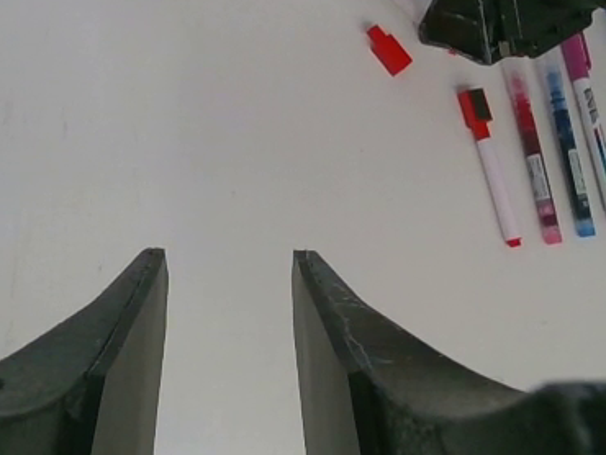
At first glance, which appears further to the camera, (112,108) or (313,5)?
(313,5)

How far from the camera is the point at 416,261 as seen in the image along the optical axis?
0.401 meters

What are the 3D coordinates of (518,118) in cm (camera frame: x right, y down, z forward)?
(14.2, -7.3, 43.6)

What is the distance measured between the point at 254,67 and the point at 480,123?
150 mm

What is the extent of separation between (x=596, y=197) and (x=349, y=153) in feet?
0.568

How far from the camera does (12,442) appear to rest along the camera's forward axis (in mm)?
48

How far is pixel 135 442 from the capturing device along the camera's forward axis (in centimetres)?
10.1

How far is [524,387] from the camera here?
408 mm

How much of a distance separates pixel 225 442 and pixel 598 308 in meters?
0.252

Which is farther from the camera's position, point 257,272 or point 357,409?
point 257,272

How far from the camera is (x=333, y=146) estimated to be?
0.398 meters

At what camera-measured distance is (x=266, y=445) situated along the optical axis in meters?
0.360

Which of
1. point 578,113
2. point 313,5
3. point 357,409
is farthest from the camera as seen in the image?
point 578,113

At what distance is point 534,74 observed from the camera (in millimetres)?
446

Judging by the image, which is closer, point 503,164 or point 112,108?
point 112,108

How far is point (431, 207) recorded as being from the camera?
410 mm

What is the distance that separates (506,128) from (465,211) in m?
0.067

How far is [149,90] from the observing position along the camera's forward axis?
372 millimetres

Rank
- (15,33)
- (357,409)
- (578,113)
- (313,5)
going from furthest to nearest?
(578,113), (313,5), (15,33), (357,409)

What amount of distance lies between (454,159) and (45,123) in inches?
10.04

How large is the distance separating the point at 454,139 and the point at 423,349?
347mm

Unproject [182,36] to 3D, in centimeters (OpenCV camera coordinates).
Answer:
(-7.4, -11.8, 38.3)

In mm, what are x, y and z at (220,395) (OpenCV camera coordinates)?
(-46, 93, 357)
